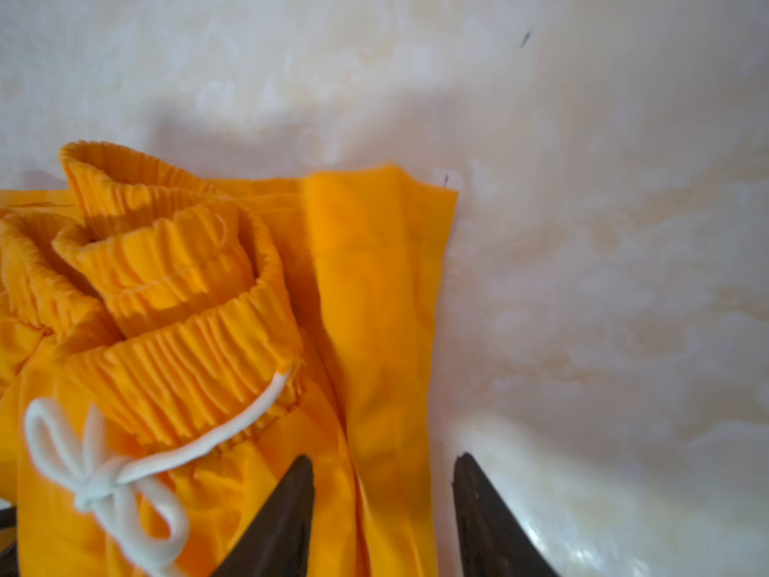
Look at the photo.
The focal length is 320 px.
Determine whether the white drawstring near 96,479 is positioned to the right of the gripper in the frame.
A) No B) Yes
A
